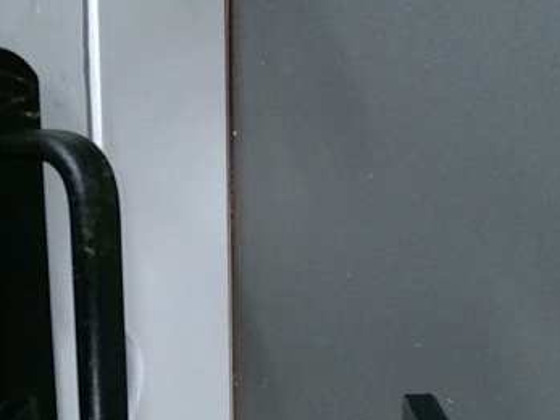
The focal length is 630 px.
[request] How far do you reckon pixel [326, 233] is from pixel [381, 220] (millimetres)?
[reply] about 27 millimetres
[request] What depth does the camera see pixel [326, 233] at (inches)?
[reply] about 11.8 inches
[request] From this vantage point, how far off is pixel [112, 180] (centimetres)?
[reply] about 15.5 centimetres
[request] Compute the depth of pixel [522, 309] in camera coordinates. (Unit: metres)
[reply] about 0.275 metres
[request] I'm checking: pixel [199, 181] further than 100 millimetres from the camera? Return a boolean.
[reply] true
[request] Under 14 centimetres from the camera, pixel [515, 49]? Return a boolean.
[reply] false
